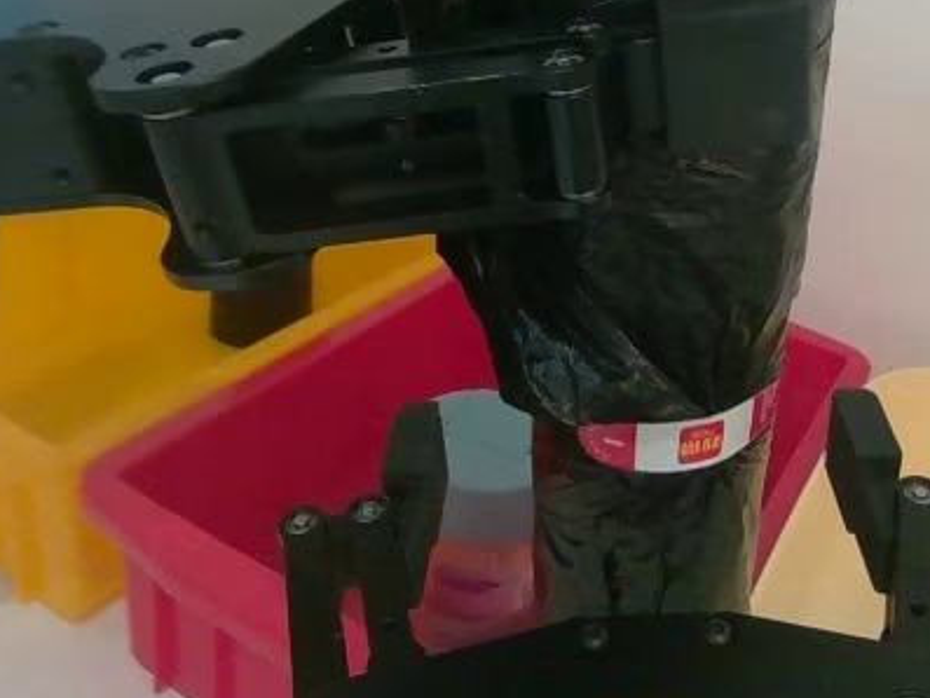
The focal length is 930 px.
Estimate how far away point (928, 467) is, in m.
0.386
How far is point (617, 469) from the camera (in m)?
0.138
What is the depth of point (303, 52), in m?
0.108
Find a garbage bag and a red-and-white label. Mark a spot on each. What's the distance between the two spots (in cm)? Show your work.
Garbage bag: at (636, 310), depth ≈ 12.4 cm
Red-and-white label: at (643, 448), depth ≈ 13.5 cm
Offset across the image ≈ 2.1 cm
Depth offset = 13.5 - 12.4 = 1.1 cm
Total distance = √(offset across the image² + depth offset²) = √(2.1² + 1.1²) = 2.4 cm
